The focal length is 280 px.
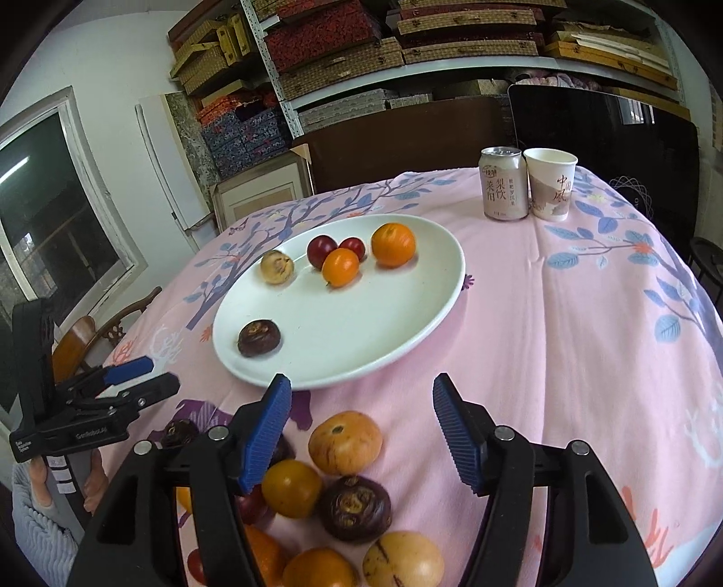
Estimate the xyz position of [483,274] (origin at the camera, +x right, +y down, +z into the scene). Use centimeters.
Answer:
(11.7, -3.3, 25.3)

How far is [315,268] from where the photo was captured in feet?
1.097

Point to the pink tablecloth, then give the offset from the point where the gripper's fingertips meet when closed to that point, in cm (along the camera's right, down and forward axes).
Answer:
(564, 339), offset (14.9, -1.4, 3.8)

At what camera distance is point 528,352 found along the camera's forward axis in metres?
0.175

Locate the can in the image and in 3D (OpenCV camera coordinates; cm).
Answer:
(504, 183), at (17.1, -15.2, 28.2)

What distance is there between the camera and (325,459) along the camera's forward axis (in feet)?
0.449

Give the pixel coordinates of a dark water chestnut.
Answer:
(259, 338)

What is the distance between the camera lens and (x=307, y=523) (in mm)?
131

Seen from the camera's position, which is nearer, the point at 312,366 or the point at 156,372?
the point at 312,366

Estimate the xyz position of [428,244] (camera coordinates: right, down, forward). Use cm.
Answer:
(6.9, -6.8, 28.3)

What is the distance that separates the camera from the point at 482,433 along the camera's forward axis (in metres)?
0.075

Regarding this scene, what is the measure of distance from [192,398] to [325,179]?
43.79 inches

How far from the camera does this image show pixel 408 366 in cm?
20.2

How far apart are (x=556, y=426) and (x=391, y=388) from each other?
0.117 metres

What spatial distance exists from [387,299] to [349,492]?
0.173 m

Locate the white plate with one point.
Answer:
(420, 325)

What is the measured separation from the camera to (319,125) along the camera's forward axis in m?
1.043

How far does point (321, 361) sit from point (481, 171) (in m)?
0.295

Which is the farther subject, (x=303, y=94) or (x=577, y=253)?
(x=303, y=94)

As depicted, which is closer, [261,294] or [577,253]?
[577,253]

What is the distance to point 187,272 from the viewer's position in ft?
1.625
